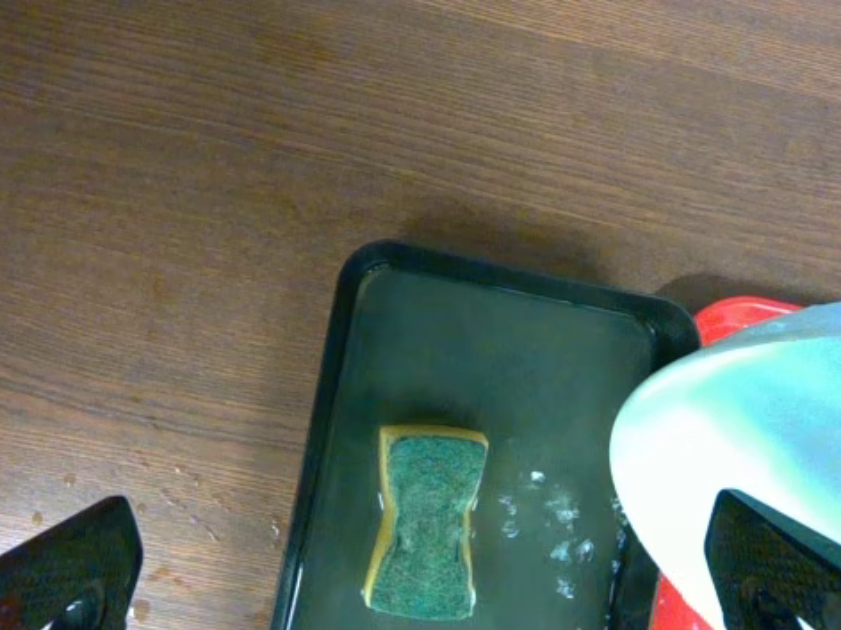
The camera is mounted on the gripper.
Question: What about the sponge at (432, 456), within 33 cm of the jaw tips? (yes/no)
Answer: yes

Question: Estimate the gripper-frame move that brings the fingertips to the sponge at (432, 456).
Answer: 0.2 cm right, 12.1 cm down, 16.6 cm forward

